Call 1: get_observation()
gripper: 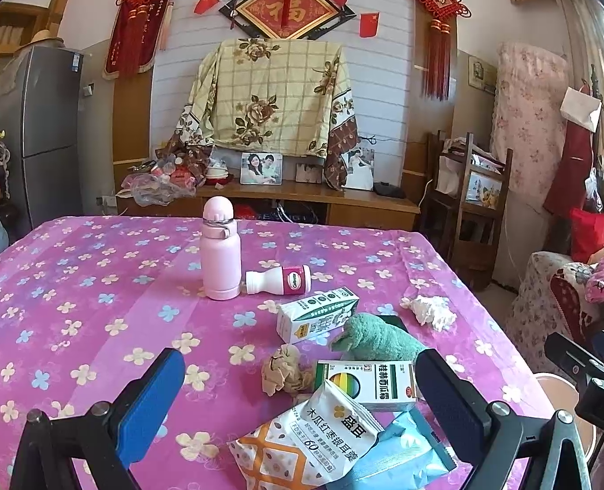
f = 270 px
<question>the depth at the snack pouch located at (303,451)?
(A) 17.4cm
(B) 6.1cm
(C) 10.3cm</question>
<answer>A</answer>
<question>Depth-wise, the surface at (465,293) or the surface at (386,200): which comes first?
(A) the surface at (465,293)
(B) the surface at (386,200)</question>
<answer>A</answer>
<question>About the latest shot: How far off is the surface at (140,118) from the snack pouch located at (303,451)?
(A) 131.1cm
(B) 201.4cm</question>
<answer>B</answer>
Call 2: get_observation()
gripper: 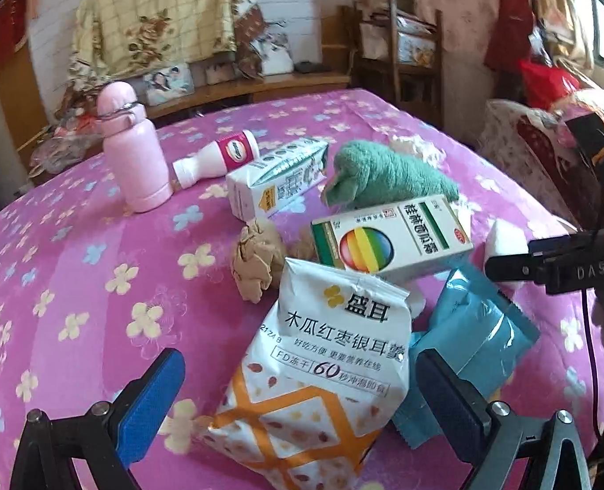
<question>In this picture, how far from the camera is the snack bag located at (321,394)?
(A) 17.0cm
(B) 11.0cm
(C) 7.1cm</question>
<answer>B</answer>
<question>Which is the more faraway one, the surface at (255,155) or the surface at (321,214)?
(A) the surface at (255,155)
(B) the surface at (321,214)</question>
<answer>A</answer>
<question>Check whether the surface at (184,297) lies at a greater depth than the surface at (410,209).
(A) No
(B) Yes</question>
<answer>B</answer>
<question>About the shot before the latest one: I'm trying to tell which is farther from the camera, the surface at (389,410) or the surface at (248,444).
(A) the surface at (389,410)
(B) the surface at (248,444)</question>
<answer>A</answer>
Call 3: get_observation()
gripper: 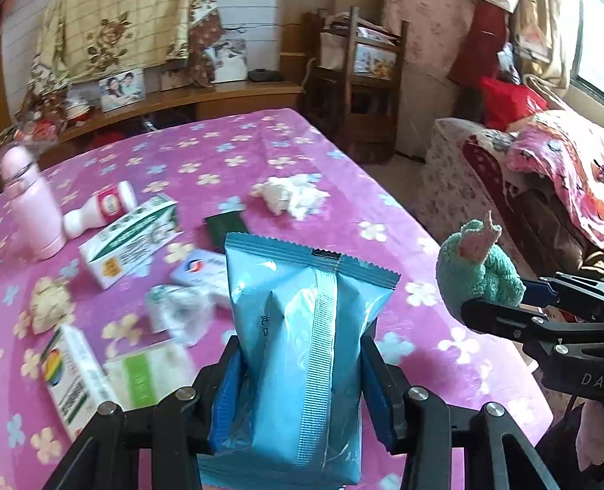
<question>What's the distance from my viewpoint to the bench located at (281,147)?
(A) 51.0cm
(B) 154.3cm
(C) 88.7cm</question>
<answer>A</answer>
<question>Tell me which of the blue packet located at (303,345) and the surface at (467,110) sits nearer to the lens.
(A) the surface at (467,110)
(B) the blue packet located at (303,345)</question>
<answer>B</answer>
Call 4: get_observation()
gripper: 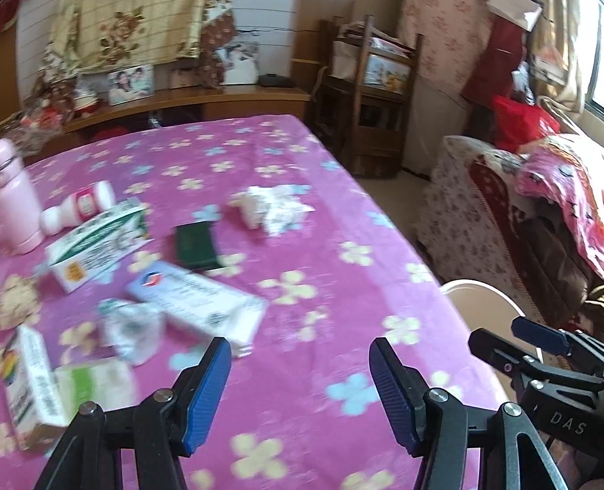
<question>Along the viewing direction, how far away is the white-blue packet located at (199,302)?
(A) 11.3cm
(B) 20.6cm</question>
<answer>B</answer>
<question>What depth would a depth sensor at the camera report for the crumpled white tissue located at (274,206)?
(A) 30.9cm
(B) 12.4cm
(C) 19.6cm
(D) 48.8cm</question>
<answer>A</answer>
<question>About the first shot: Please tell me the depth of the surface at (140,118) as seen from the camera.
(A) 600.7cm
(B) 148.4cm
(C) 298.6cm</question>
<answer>B</answer>
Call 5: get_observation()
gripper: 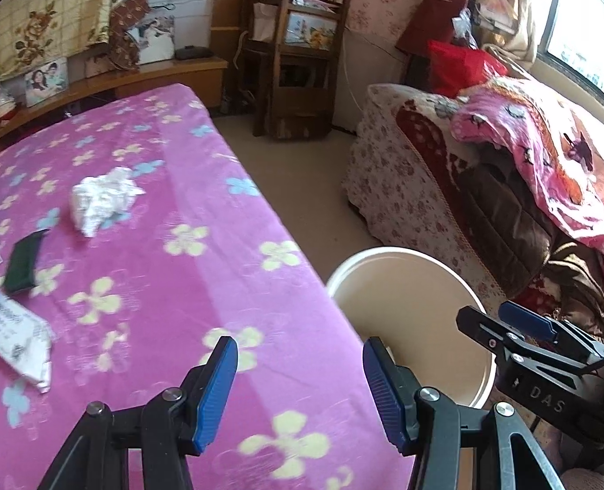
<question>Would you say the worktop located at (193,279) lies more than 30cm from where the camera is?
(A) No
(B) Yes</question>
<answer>A</answer>
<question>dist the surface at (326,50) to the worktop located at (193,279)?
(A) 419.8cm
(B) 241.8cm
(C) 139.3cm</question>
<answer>C</answer>
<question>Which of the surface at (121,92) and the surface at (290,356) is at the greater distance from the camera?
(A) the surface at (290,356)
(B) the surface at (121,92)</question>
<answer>B</answer>
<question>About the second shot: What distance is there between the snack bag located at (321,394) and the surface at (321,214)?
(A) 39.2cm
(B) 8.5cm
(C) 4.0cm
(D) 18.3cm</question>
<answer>D</answer>
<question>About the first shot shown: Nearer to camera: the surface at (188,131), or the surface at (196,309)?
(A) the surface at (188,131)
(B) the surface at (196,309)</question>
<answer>B</answer>
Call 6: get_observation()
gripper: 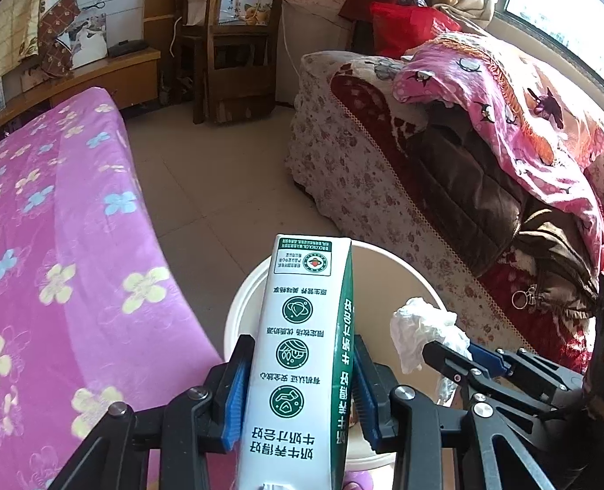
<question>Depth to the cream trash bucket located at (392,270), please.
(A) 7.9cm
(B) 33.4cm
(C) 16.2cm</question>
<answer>B</answer>
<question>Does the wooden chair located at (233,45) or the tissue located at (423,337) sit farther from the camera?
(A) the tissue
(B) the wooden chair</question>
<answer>B</answer>
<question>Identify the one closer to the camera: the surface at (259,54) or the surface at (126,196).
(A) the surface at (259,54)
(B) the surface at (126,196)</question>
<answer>B</answer>
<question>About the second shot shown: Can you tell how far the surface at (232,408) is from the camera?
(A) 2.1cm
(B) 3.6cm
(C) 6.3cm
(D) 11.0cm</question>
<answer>D</answer>
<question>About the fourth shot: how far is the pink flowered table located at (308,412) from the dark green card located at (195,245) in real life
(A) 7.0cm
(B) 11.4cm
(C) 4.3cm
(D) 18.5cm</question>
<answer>D</answer>
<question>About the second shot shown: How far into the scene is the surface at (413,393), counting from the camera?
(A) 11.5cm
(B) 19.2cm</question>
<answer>A</answer>
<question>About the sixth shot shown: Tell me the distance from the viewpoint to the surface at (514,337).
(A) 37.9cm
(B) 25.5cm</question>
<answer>A</answer>
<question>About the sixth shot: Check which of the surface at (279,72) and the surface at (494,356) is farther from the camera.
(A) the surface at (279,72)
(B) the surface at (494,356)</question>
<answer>A</answer>
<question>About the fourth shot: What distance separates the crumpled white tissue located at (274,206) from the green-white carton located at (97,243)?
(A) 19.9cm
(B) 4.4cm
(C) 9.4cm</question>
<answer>A</answer>
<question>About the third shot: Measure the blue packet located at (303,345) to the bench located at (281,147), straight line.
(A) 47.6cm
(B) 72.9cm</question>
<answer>A</answer>
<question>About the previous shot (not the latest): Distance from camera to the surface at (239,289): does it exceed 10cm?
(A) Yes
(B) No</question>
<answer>A</answer>
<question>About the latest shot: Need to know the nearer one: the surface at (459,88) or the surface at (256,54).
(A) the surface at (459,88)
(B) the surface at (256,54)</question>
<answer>A</answer>
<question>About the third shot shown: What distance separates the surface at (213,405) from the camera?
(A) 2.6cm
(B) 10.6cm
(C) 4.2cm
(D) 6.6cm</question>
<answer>D</answer>
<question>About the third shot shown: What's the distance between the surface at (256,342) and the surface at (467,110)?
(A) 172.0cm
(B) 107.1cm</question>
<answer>A</answer>
